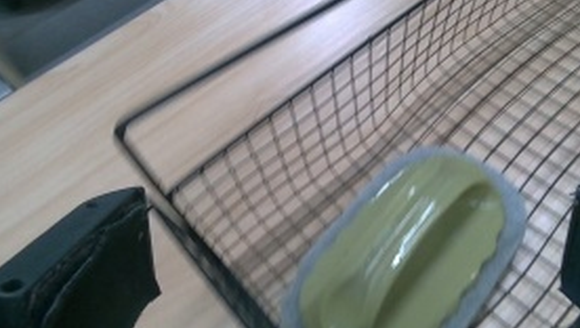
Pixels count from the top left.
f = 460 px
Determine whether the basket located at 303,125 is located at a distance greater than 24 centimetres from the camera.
yes
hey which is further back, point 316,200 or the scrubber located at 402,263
point 316,200
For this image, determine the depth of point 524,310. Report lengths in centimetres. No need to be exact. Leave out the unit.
21
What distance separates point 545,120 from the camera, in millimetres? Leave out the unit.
269
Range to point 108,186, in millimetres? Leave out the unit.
312
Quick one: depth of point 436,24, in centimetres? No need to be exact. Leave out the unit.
33
